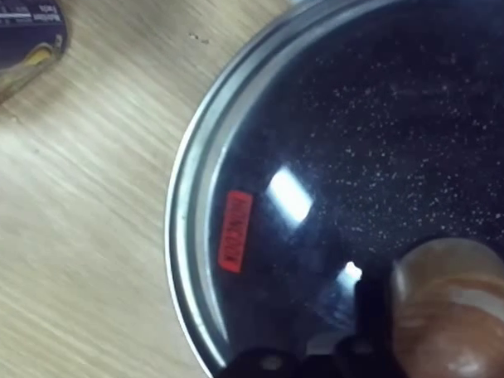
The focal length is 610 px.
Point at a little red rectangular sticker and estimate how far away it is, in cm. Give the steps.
Location: (240, 201)
Edges: (227, 270), (241, 191)
Size in pixels = sqrt((241 - 227)^2 + (270 - 191)^2) = 80 px
True size ≈ 2.4 cm
Distance from the camera = focal length * true size / size in pixels = 610 * 2.4 / 80 = 18.3 cm
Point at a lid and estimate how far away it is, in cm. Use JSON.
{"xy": [458, 102], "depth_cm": 17.1}
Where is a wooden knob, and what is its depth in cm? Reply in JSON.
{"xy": [465, 316], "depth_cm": 13.8}
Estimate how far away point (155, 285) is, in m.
0.29
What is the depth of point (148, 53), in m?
0.26
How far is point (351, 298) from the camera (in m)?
0.18
